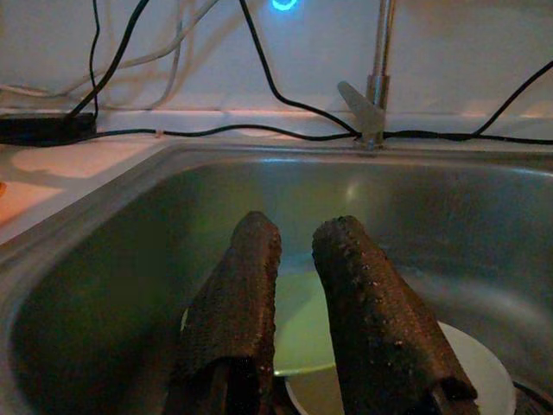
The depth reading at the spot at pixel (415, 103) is 0.49 meters.
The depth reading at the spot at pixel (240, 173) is 0.42 meters.
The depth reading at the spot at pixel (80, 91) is 0.50 meters.
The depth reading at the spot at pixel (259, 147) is 0.44 meters.
